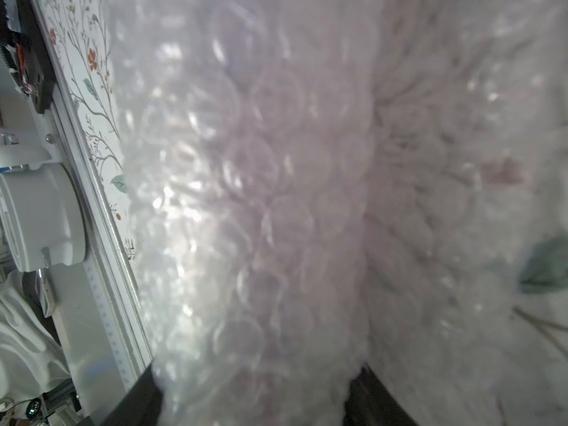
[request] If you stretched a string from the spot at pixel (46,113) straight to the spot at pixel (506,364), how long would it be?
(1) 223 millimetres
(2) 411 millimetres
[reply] (2) 411 millimetres
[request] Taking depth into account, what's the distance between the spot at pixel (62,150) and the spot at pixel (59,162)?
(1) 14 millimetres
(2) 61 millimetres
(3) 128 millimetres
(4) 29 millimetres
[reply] (1) 14 millimetres
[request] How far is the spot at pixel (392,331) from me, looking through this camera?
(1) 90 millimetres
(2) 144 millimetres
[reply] (1) 90 millimetres
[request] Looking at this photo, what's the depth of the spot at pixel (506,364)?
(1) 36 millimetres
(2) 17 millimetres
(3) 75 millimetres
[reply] (3) 75 millimetres
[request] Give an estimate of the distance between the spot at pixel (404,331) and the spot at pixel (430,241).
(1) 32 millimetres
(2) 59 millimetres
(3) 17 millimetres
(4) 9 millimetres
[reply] (1) 32 millimetres
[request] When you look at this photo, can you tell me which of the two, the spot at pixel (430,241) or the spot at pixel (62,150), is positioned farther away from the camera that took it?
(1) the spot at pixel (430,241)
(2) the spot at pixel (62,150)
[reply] (2) the spot at pixel (62,150)
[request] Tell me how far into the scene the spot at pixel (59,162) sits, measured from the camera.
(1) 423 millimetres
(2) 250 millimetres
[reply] (2) 250 millimetres
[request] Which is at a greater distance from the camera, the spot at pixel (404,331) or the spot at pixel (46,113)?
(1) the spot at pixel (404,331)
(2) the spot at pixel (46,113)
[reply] (2) the spot at pixel (46,113)
